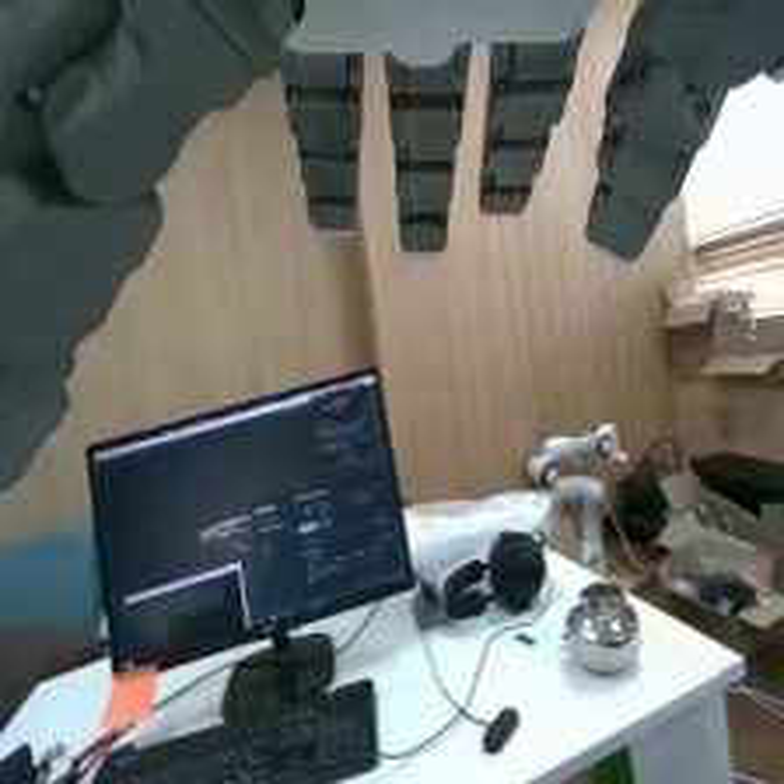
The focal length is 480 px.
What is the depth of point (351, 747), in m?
0.680
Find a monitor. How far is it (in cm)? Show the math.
Pixel: (215, 533)
Edge pixels: (101, 564), (398, 483)
Size in pixels = √((398 - 101)² + (564 - 483)²) = 308 px
Physical size ≈ 53.6 cm
Distance from the camera = focal length × physical size / size in pixels = 480 × 53.6 / 308 = 83.5 cm
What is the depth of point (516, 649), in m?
0.826
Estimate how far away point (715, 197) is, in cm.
311.0
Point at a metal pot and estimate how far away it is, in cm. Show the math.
Pixel: (603, 631)
Edge pixels: (568, 630), (638, 630)
Size in pixels = 638 - 568 = 70 px
Physical size ≈ 10.4 cm
Distance from the camera = focal length × physical size / size in pixels = 480 × 10.4 / 70 = 71.3 cm
